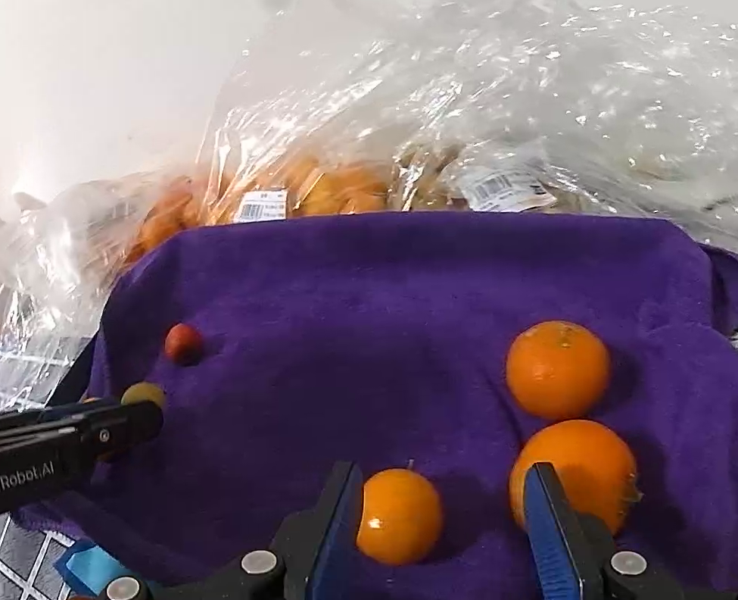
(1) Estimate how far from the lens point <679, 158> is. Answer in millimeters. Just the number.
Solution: 248
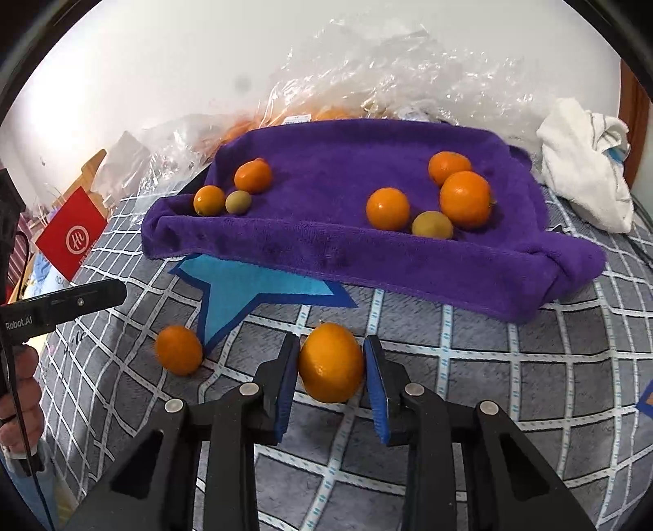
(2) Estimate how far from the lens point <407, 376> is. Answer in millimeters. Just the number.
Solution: 86
